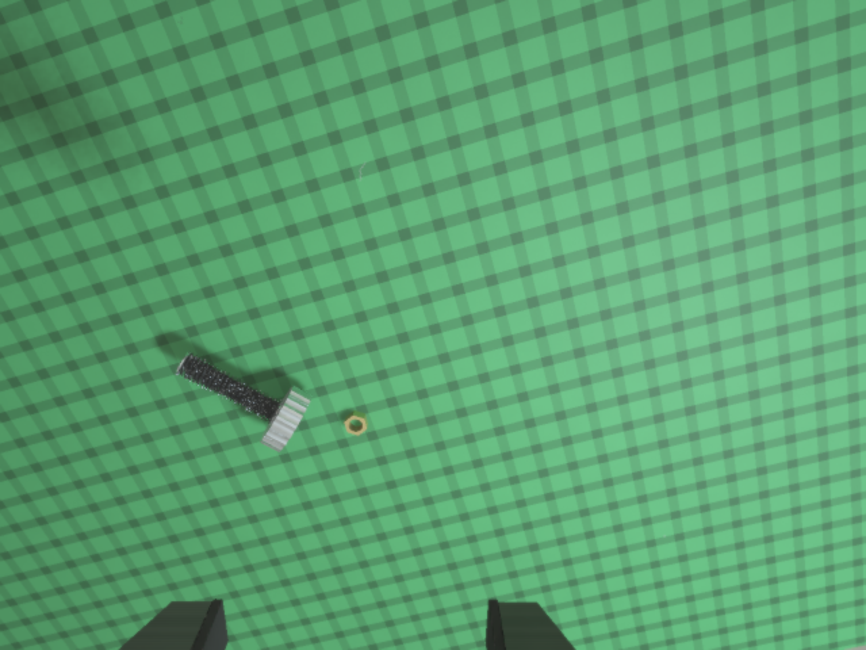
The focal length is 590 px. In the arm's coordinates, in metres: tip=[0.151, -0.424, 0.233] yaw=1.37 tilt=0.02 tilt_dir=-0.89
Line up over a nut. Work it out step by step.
Nut: at (352, 427)
Where the gripper would land: (400, 301)
Error right in the picture ≈ -0.023 m
Error up in the picture ≈ -0.064 m
Picture right, in the arm's axes = (cos(yaw), sin(yaw)) = (cos(1.37), sin(1.37)) = (0.199, 0.980)
Picture up, in the arm's axes = (-sin(yaw), cos(yaw)) = (-0.980, 0.199)
Move = error right × picture right + error up × picture up = -0.023 × (0.199, 0.980) + (-0.064) × (-0.980, 0.199) = (0.058, -0.035) m
Goal = tip + move = (0.151, -0.424) + (0.058, -0.035) = (0.209, -0.459) m
Length of the move = √(0.058² + (-0.035)²) = 0.068 m
Lined up before the move (within 0.02 m)? 0.068 ≥ 0.02, so no
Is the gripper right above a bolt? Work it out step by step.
Bolt: at (229, 387)
Where the gripper would land: (400, 301)
Error right in the picture ≈ -0.073 m
Error up in the picture ≈ -0.035 m
Picture right, in the arm's axes = (cos(yaw), sin(yaw)) = (cos(1.37), sin(1.37)) = (0.199, 0.980)
Picture up, in the arm's axes = (-sin(yaw), cos(yaw)) = (-0.980, 0.199)
Move = error right × picture right + error up × picture up = -0.073 × (0.199, 0.980) + (-0.035) × (-0.980, 0.199) = (0.020, -0.079) m
Goal = tip + move = (0.151, -0.424) + (0.020, -0.079) = (0.171, -0.503) m
Length of the move = √(0.020² + (-0.079)²) = 0.081 m
Lined up (within 0.02 m)? 0.081 ≥ 0.02, so no
